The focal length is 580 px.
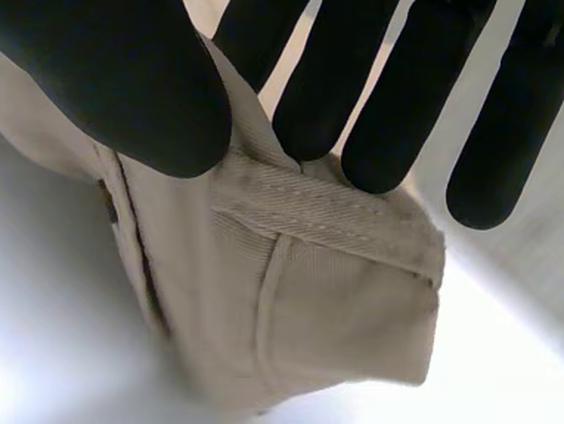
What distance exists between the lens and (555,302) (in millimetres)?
563

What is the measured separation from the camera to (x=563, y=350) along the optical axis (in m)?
0.551

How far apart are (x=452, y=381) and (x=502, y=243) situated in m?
0.247

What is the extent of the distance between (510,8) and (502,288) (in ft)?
0.916

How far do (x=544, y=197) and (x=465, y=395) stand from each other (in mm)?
264

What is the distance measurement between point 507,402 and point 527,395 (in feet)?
0.119

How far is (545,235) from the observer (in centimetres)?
56.2

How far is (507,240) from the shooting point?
582 millimetres

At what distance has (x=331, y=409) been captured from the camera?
0.291m

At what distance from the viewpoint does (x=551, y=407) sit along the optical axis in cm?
43.1

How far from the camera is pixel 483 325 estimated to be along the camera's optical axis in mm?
484

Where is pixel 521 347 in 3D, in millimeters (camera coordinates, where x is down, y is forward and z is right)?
(116, 491, 206)

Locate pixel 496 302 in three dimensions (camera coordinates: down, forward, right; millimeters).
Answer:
(86, 551, 206)

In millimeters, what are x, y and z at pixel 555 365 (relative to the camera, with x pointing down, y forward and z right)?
(135, 502, 241)

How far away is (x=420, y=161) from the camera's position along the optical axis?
2.046 feet

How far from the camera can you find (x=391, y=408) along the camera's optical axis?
0.321 m
